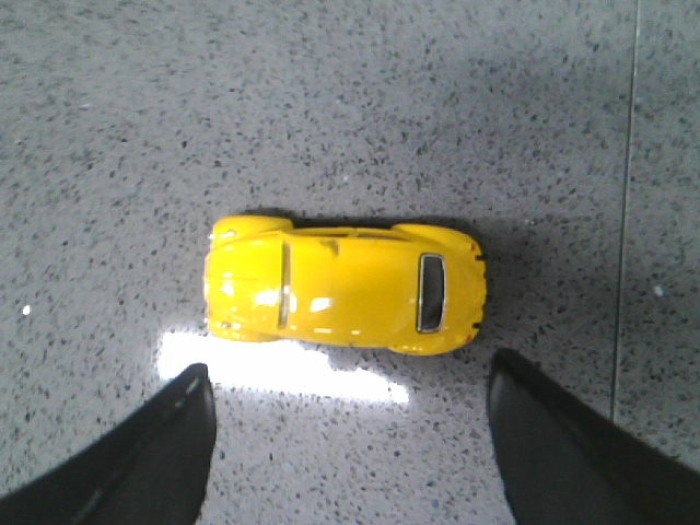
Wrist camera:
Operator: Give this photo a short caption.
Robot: Toy car on a speckled surface
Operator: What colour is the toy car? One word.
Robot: Yellow
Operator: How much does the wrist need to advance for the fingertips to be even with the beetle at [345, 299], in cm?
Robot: It's 7 cm.
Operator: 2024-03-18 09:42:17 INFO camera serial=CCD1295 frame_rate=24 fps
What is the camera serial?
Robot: The camera serial is CCD1295.
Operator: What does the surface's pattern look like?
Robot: It is grey with small light and dark speckles all over.
